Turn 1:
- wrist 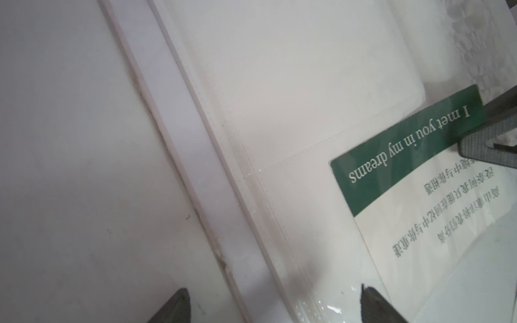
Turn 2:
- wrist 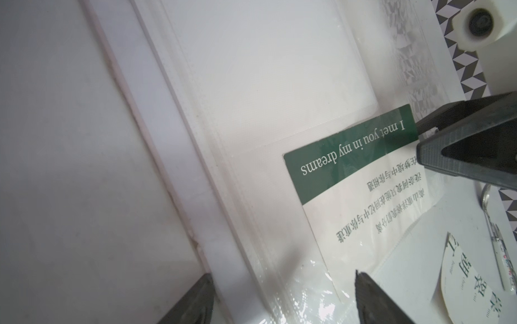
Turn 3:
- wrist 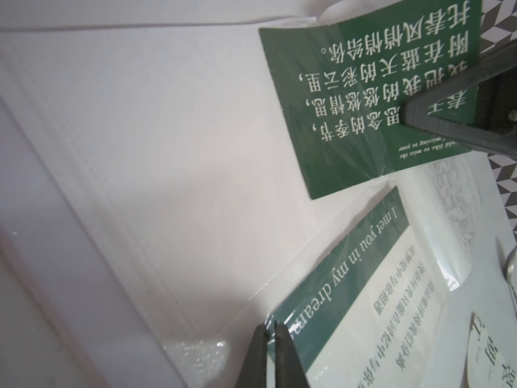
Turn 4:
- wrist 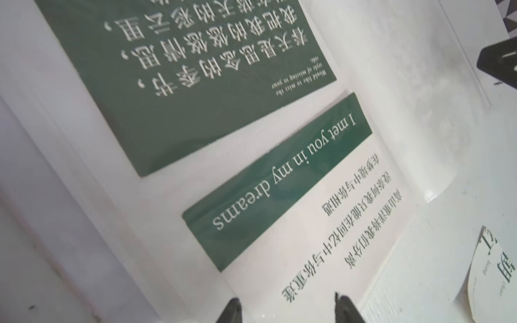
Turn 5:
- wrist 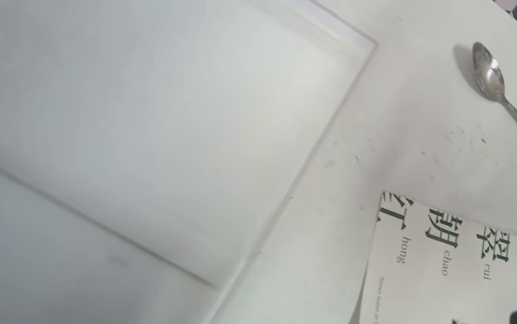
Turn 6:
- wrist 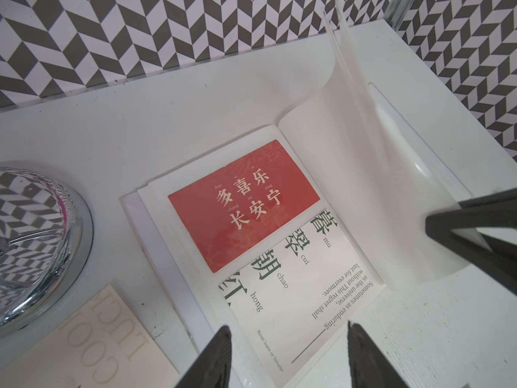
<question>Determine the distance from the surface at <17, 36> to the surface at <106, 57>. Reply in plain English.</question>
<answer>The surface at <17, 36> and the surface at <106, 57> are 8.2 centimeters apart.</answer>
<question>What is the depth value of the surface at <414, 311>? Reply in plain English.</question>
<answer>The estimated depth of the surface at <414, 311> from the camera is 24.5 centimeters.</answer>
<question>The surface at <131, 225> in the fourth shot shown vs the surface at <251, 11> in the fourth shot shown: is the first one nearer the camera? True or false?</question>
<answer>True</answer>
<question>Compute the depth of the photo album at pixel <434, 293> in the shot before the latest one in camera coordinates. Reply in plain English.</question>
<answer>The camera sees the photo album at pixel <434, 293> in the shot before the latest one at a depth of 22.3 centimeters.</answer>
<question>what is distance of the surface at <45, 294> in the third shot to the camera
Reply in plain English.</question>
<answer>The surface at <45, 294> in the third shot sits 6.8 centimeters from the camera.</answer>
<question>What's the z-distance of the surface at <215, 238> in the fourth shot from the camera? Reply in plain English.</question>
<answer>The camera sees the surface at <215, 238> in the fourth shot at a depth of 14.8 centimeters.</answer>
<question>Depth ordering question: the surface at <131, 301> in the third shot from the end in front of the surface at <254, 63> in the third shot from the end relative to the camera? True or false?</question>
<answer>True</answer>
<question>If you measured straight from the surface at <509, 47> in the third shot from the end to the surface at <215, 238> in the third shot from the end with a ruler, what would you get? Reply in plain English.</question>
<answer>The surface at <509, 47> in the third shot from the end and the surface at <215, 238> in the third shot from the end are 30.1 centimeters apart.</answer>
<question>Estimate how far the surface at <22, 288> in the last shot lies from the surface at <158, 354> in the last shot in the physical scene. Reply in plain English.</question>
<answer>Between the surface at <158, 354> in the last shot and the surface at <22, 288> in the last shot, the distance is 12.7 centimeters.</answer>
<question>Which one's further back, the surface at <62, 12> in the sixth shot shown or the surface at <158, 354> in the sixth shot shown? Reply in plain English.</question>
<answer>In terms of distance to the camera, between the surface at <62, 12> in the sixth shot shown and the surface at <158, 354> in the sixth shot shown the larger belongs to the surface at <62, 12> in the sixth shot shown.</answer>
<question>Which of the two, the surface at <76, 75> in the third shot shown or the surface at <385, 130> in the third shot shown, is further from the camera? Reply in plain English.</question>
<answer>Of the pair the surface at <76, 75> in the third shot shown and the surface at <385, 130> in the third shot shown, the one farther out is the surface at <385, 130> in the third shot shown.</answer>
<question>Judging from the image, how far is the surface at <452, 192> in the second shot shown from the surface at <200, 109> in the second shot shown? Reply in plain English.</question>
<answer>From the surface at <452, 192> in the second shot shown to the surface at <200, 109> in the second shot shown it is 37.0 centimeters.</answer>
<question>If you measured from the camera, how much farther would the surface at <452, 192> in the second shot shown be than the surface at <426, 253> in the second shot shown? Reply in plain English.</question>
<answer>The additional distance from the camera to the surface at <452, 192> in the second shot shown, beyond the surface at <426, 253> in the second shot shown, is 6.3 centimeters.</answer>
